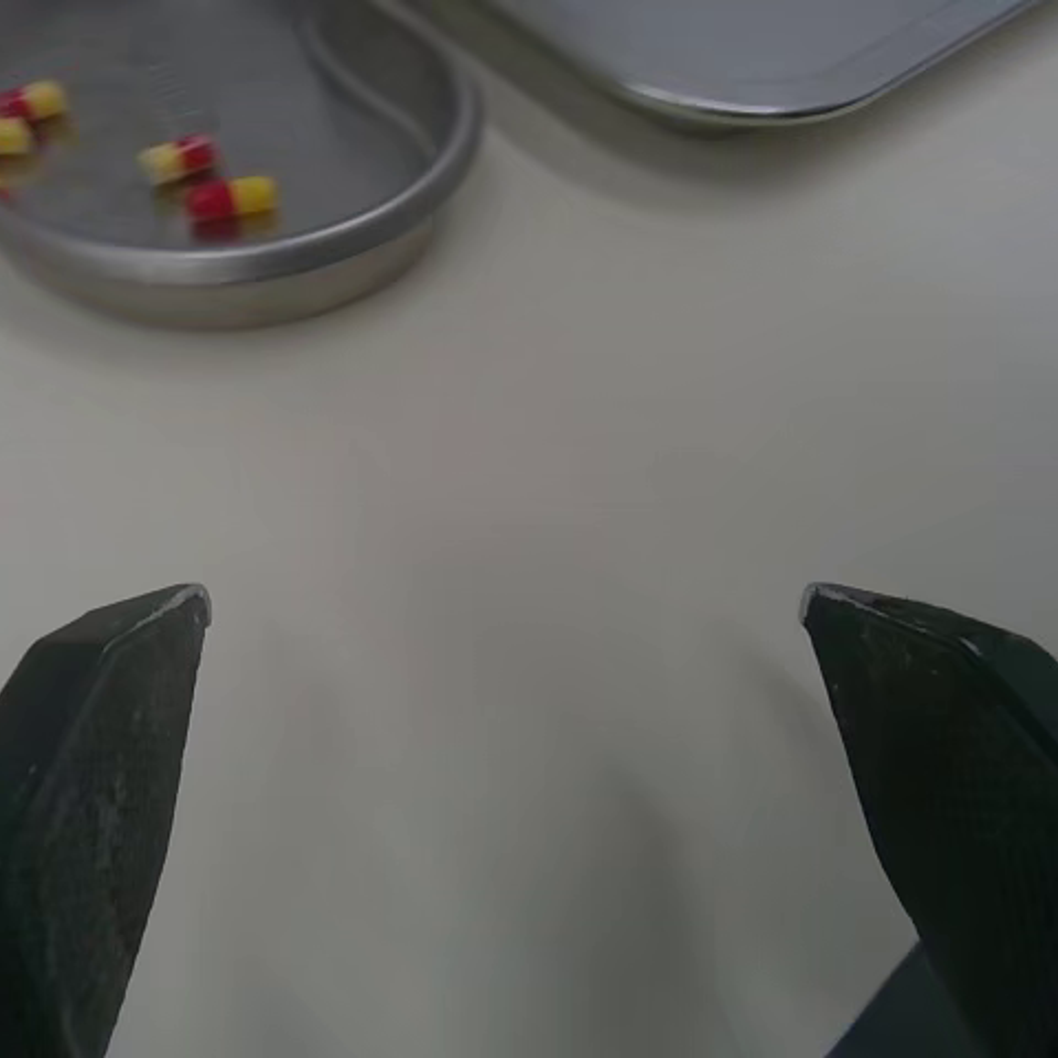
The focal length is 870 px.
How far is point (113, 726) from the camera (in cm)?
7.2
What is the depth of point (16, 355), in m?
0.154
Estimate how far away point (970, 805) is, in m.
0.072
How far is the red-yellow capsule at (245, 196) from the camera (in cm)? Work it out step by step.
Physical size ≈ 1.8 cm
Endpoints: (187, 204), (277, 193)
Apparent size = sqrt((277 - 187)^2 + (204 - 193)^2) = 91 px
Depth = focal length * physical size / apparent size = 870 * 1.8 / 91 = 17.2 cm
